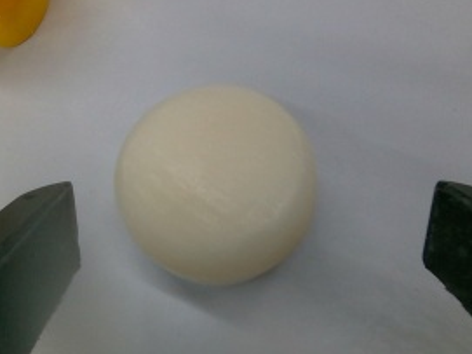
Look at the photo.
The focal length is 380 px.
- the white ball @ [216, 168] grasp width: 2.5 in
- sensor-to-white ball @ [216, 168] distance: 4.6 in
